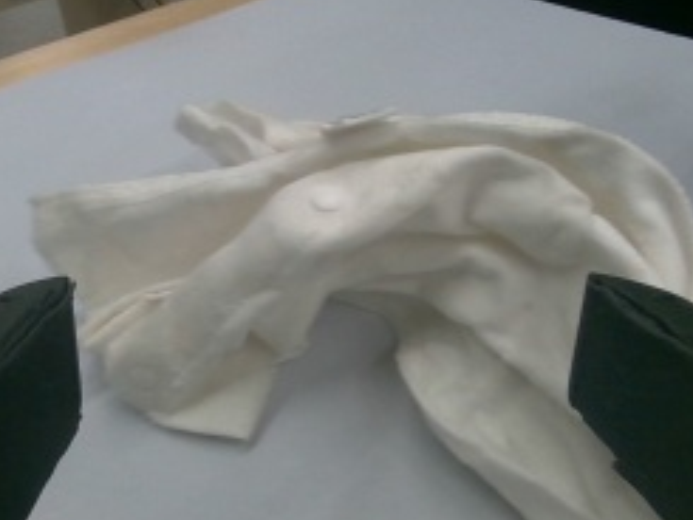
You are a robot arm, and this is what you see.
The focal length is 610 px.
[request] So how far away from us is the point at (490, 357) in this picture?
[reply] approx. 0.19 metres
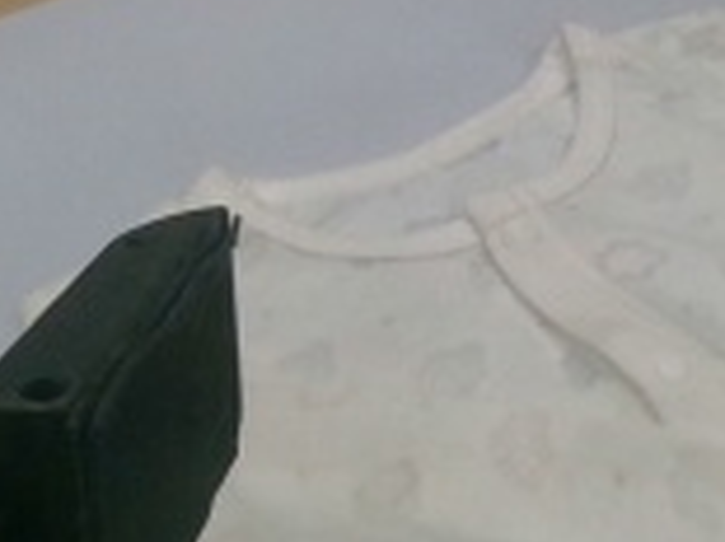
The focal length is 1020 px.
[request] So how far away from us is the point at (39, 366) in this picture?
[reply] approx. 0.07 metres
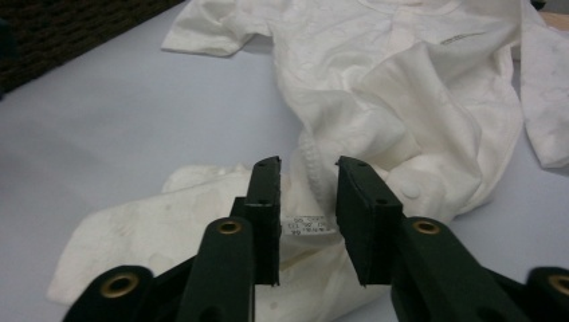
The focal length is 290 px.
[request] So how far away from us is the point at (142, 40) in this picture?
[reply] approx. 0.33 metres
